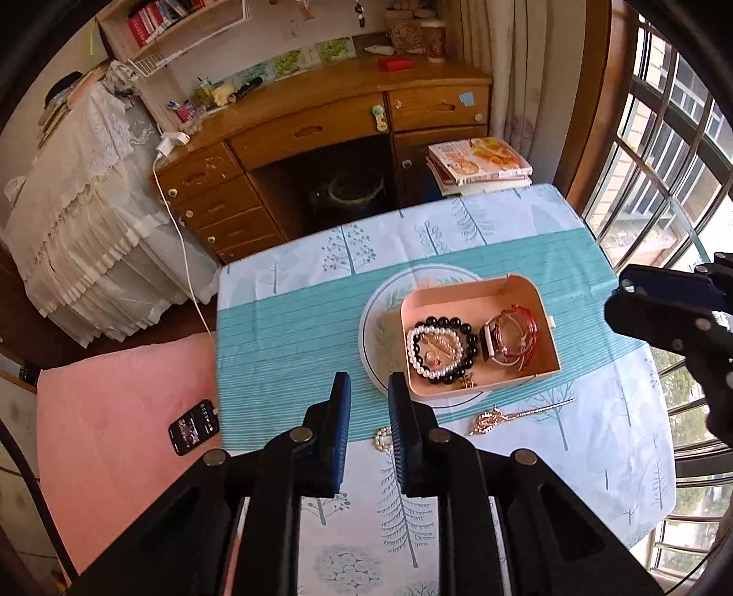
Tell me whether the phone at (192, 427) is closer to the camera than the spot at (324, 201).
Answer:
yes
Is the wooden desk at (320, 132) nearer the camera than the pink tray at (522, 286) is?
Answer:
no
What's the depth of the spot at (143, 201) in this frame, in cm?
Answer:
78.0 cm
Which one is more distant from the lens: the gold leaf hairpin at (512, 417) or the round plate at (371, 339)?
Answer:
the round plate
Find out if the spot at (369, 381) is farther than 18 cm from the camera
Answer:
yes
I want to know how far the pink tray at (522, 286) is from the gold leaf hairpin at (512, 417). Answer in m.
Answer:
0.165 m
